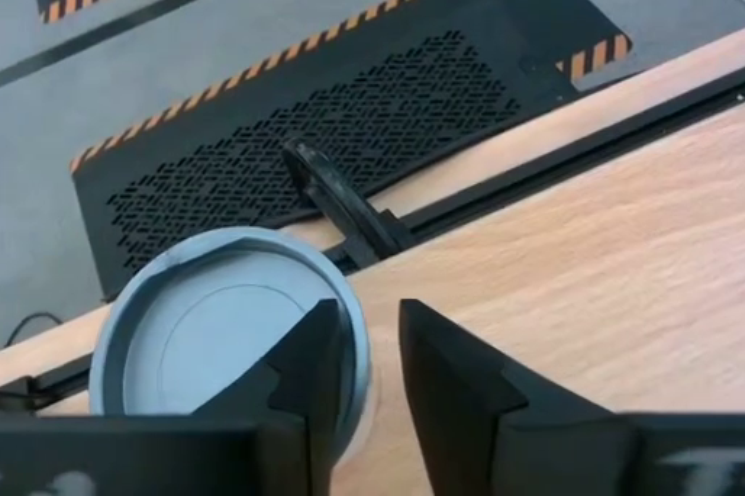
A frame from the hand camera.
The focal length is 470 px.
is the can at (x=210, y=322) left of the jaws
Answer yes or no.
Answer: Yes.
